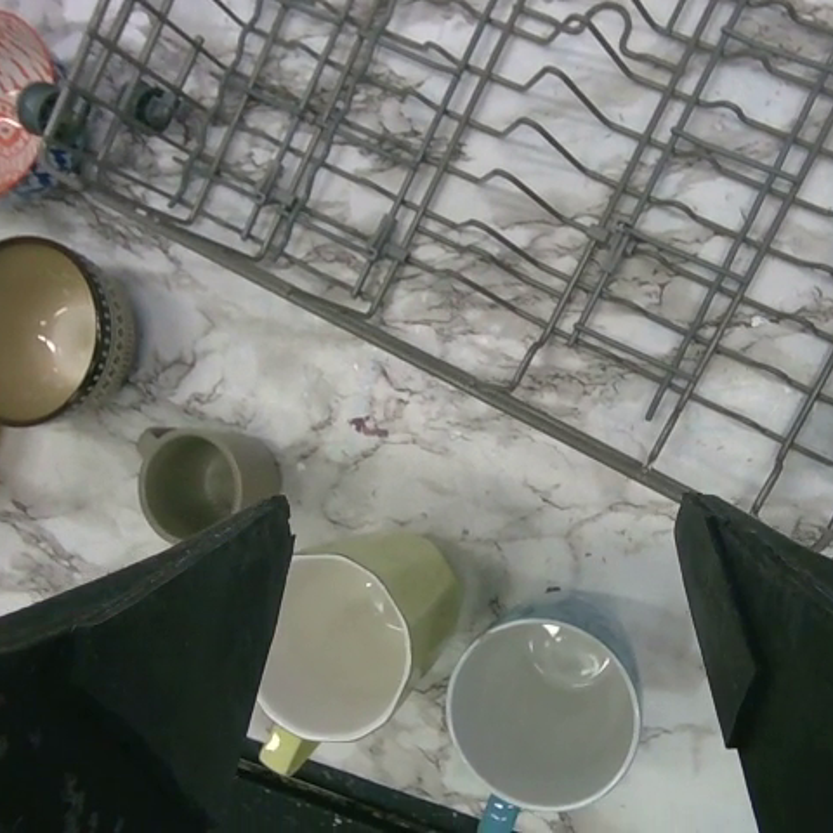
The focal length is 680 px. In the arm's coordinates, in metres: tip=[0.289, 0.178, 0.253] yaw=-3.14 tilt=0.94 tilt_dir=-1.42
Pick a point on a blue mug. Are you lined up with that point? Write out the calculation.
Blue mug: pixel (545, 701)
Spot straight below the gripper: (594, 478)
Offset right in the image ≈ -0.024 m
Offset up in the image ≈ -0.115 m
Image right, in the arm's axes = (cos(yaw), sin(yaw)) = (cos(-3.14), sin(-3.14)) = (-1.000, -0.002)
Image up, in the arm's axes = (-sin(yaw), cos(yaw)) = (0.002, -1.000)
Move = offset right × image right + offset up × image up = -0.024 × (-1.000, -0.002) + (-0.115) × (0.002, -1.000) = (0.024, 0.115) m
New position = tip + move = (0.289, 0.178) + (0.024, 0.115) = (0.313, 0.293) m
Distance to move = √(0.024² + 0.115²) = 0.117 m
Lined up (within 0.02 m)? 0.117 ≥ 0.02, so no
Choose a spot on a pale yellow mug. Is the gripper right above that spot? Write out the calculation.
Pale yellow mug: pixel (363, 641)
Spot straight below the gripper: (594, 478)
Offset right in the image ≈ -0.101 m
Offset up in the image ≈ -0.073 m
Image right, in the arm's axes = (cos(yaw), sin(yaw)) = (cos(-3.14), sin(-3.14)) = (-1.000, -0.002)
Image up, in the arm's axes = (-sin(yaw), cos(yaw)) = (0.002, -1.000)
Move = offset right × image right + offset up × image up = -0.101 × (-1.000, -0.002) + (-0.073) × (0.002, -1.000) = (0.101, 0.073) m
New position = tip + move = (0.289, 0.178) + (0.101, 0.073) = (0.390, 0.251) m
Distance to move = √(0.101² + 0.073²) = 0.125 m
Lined up (within 0.02 m)? 0.125 ≥ 0.02, so no
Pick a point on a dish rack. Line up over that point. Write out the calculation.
Dish rack: pixel (710, 238)
Spot straight below the gripper: (594, 478)
Offset right in the image ≈ 0.067 m
Offset up in the image ≈ 0.130 m
Image right, in the arm's axes = (cos(yaw), sin(yaw)) = (cos(-3.14), sin(-3.14)) = (-1.000, -0.002)
Image up, in the arm's axes = (-sin(yaw), cos(yaw)) = (0.002, -1.000)
Move = offset right × image right + offset up × image up = 0.067 × (-1.000, -0.002) + 0.130 × (0.002, -1.000) = (-0.067, -0.130) m
New position = tip + move = (0.289, 0.178) + (-0.067, -0.130) = (0.222, 0.048) m
Distance to move = √((-0.067)² + (-0.130)²) = 0.146 m
Already lined up (within 0.02 m)? 0.146 ≥ 0.02, so no
